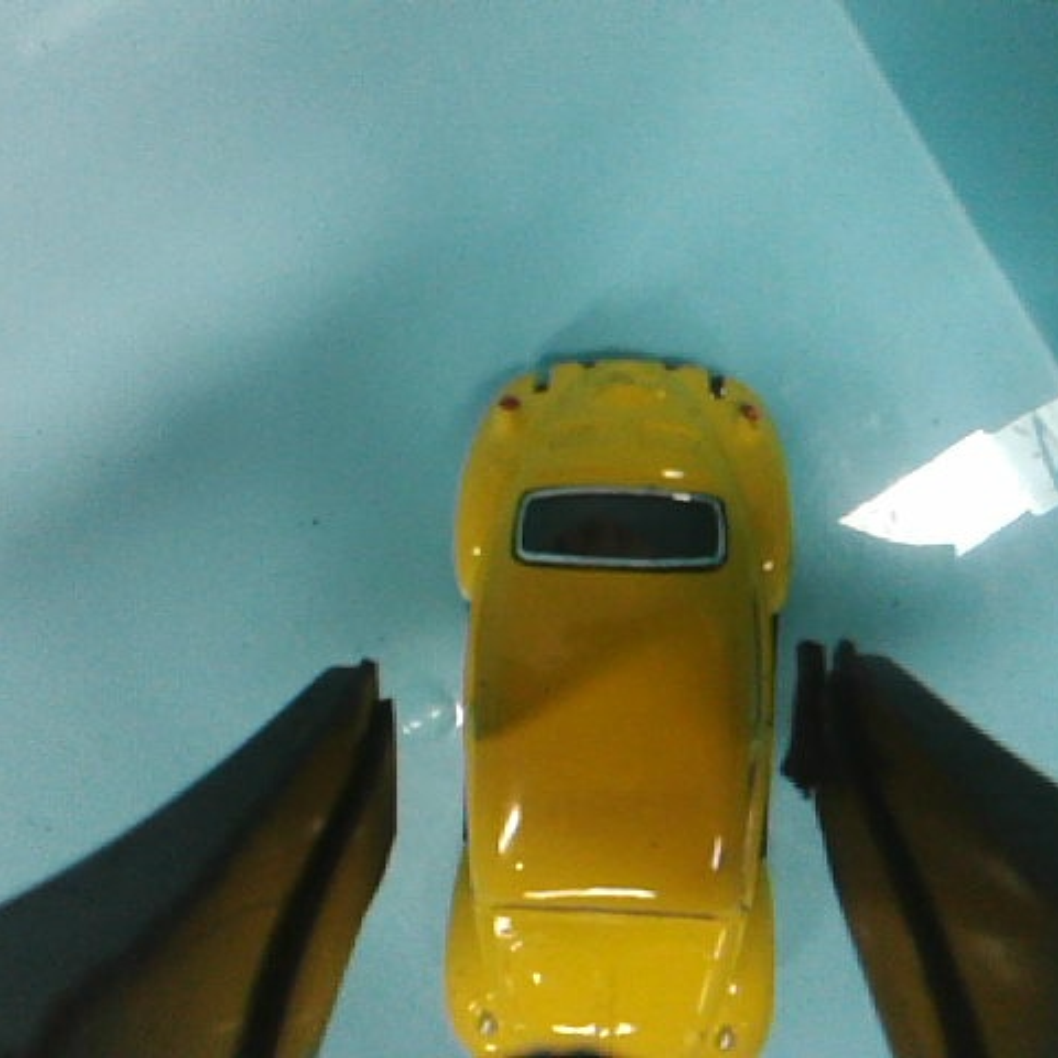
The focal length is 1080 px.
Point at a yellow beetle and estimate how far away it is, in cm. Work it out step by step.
Location: (622, 556)
Edges: (466, 706), (772, 712)
Size in the image = sqrt((772 - 466)^2 + (712 - 706)^2) = 306 px
Actual size ≈ 3.8 cm
Depth = focal length * actual size / size in the image = 1080 * 3.8 / 306 = 13.4 cm
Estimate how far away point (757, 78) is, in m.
0.160
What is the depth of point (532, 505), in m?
0.139
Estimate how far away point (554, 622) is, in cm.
13.1
